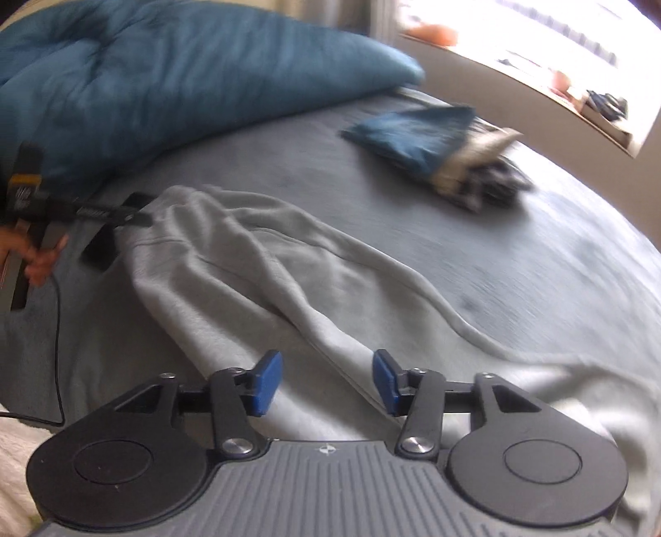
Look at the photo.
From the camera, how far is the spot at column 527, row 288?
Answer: 0.417 m
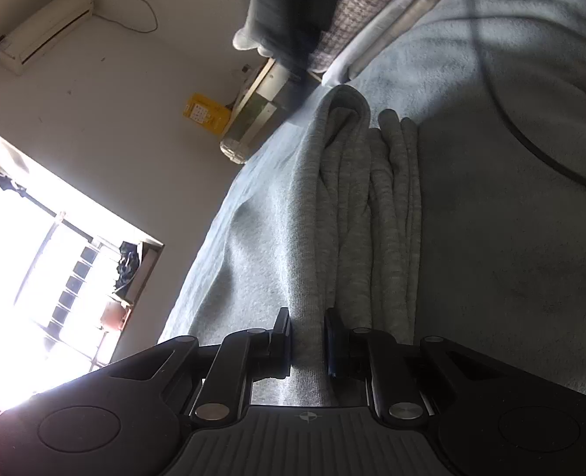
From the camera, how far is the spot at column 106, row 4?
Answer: 1.607 m
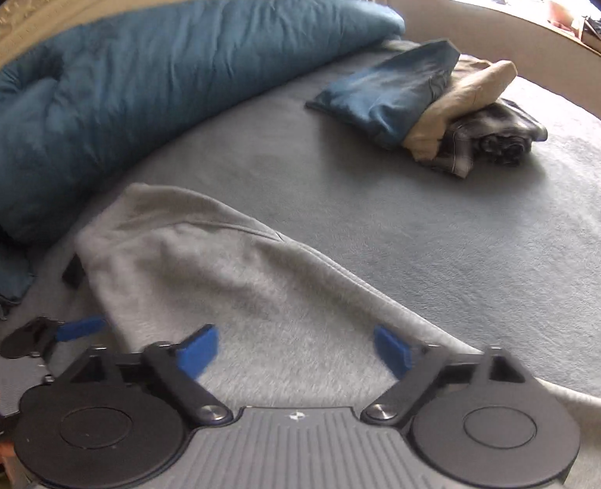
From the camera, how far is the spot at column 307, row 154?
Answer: 0.425 m
